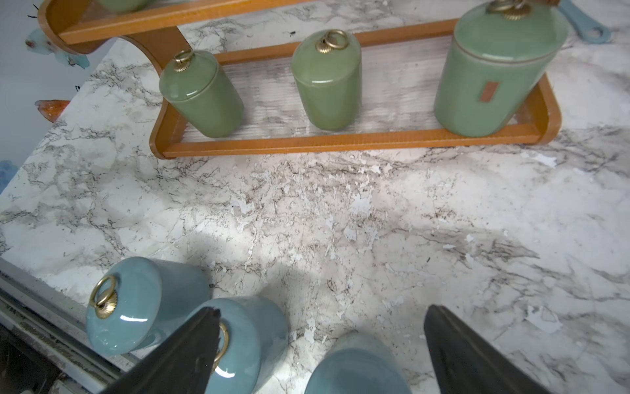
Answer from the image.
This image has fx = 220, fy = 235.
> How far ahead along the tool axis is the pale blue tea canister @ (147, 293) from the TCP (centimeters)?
6.9 cm
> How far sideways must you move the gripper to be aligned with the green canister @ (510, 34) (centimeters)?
Right: 14.9 cm
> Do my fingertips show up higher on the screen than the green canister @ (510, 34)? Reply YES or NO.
NO
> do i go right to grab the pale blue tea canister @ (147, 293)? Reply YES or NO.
NO
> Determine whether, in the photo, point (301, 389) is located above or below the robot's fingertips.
Below
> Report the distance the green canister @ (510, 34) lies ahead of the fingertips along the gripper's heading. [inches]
5.6 in
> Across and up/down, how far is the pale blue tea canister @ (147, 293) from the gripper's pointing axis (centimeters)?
Left: 14.5 cm and down: 6.6 cm
